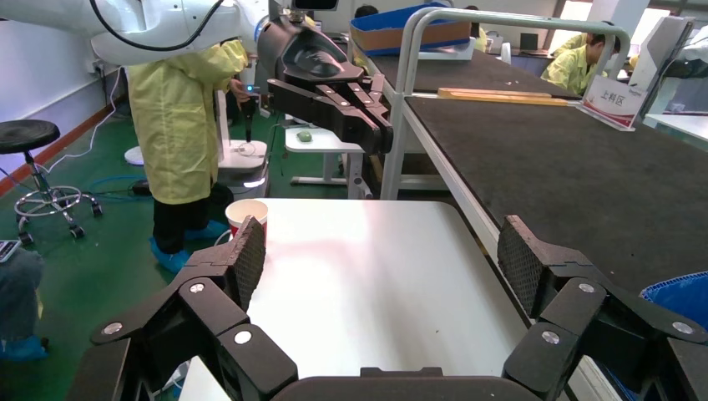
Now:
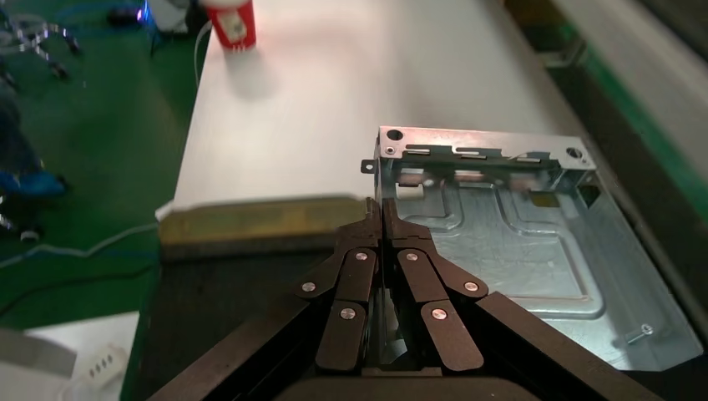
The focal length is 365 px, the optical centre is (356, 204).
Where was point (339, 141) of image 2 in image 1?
[329, 345]
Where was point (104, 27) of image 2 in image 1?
[128, 195]
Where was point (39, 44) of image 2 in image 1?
[68, 208]
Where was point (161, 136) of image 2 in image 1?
hidden
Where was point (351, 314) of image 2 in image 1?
on the gripper
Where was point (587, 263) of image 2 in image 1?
out of view
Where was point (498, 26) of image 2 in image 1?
[458, 241]
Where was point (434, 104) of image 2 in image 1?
[408, 312]
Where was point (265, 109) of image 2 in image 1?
[269, 312]
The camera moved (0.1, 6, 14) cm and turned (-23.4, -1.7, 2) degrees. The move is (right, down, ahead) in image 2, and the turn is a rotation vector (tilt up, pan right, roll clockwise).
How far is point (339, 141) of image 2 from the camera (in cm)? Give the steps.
In image 1: (329, 345)
Lens distortion: small
Corrected for the turn = (329, 345) rotated by (23.4, 1.7, -2) degrees = (344, 190)
Shift in y = 190 - 141 = 49 px
Pixels from centre = 190 - 204 = -14 px
Depth = (focal length · move down - pixels from centre · move ahead) / shift = (365 · 6 - (-14) · 14) / 49 = (2190 - (-196)) / 49 = 2386 / 49 = 48.7 cm
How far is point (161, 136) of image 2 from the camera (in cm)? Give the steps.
In image 1: hidden, so can't triangulate
Depth ≈ 164.5 cm
